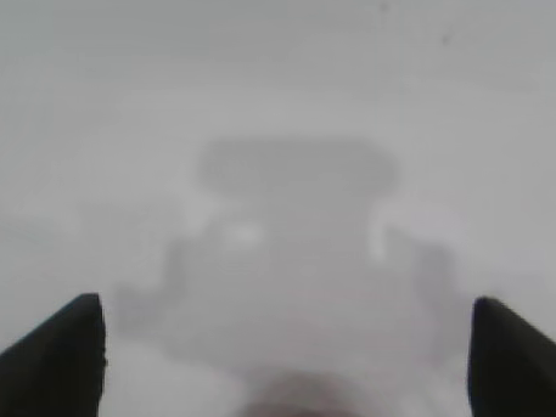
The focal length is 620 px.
Query: For this image, determine the depth of point 215,51.
Result: Around 0.280 metres.
Query: Distance of point 449,172 from the lens?
Result: 0.253 metres from the camera.
Query: How much distance separates the camera from point 371,179?
Result: 0.257 metres.
Query: Tell me which of point 4,265 and point 482,323 is more distant from the lens.
Result: The farther one is point 4,265.
Query: How far does the camera sit from point 347,288?
Result: 0.255 metres or so.
